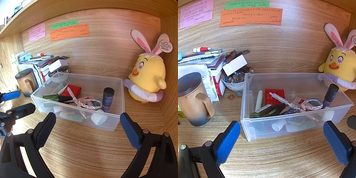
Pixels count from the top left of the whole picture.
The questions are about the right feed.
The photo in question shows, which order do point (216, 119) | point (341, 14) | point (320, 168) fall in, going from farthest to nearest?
1. point (341, 14)
2. point (216, 119)
3. point (320, 168)

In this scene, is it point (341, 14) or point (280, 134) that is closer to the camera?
point (280, 134)

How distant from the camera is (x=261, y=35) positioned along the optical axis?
0.33m

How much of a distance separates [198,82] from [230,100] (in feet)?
0.44

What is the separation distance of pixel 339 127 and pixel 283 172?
0.19 meters

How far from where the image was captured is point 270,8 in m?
0.27

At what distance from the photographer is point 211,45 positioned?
1.027ft

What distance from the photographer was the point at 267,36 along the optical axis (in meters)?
0.33

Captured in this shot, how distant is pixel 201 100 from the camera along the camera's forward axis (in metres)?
0.18

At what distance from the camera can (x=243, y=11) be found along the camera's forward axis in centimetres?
26.6

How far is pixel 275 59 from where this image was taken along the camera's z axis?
1.253 feet

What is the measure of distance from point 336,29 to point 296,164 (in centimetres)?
45.7

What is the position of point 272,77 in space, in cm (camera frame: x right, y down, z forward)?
(1.5, -3.2, 29.9)

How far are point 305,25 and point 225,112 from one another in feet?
1.30

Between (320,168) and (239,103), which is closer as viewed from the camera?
(320,168)

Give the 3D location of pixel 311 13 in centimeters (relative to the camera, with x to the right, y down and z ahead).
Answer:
(15.1, -28.3, 28.4)

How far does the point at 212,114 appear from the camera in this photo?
0.20 m
